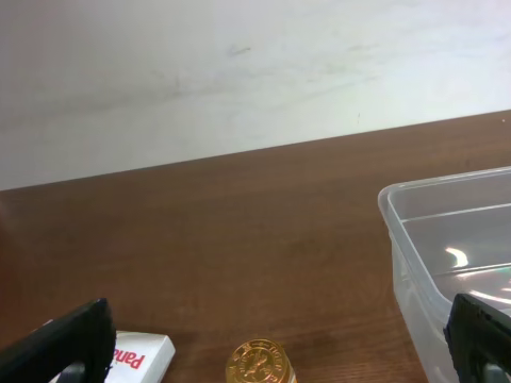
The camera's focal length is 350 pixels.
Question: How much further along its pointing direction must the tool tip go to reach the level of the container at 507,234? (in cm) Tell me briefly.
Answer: 18.1 cm ahead.

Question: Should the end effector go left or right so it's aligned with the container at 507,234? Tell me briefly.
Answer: Pretty sure it's right.

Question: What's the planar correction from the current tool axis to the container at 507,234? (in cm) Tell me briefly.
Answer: It's 19.3 cm to the right and 9.1 cm down.

